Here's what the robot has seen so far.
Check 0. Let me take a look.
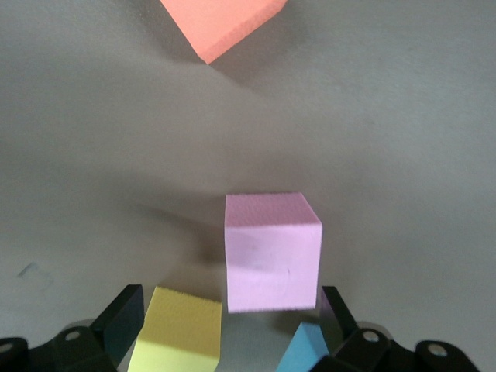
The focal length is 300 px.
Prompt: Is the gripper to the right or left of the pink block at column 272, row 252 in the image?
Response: left

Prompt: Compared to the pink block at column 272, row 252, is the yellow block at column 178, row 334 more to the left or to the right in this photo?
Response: left

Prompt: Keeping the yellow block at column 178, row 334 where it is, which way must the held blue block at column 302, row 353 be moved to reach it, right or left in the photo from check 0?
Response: left

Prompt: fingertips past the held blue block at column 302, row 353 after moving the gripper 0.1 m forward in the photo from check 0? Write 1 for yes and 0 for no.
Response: 1

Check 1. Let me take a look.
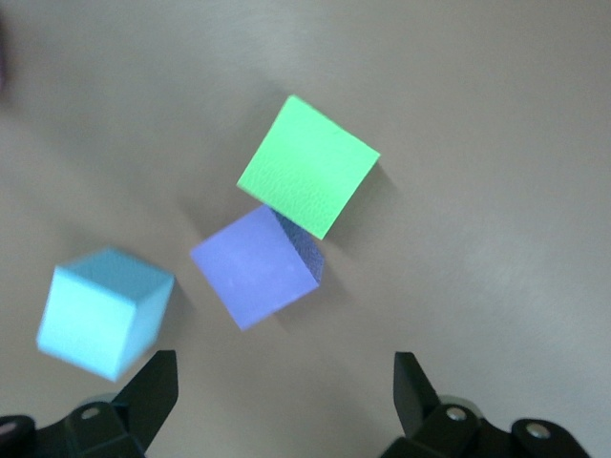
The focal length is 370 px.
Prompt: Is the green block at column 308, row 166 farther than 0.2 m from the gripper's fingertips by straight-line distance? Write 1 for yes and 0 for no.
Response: 0

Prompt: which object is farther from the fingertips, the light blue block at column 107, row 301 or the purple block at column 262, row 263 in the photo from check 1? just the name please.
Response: the light blue block

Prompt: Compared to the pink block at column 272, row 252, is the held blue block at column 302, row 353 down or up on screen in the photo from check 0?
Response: down

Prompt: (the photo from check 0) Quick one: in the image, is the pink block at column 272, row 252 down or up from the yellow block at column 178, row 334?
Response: up

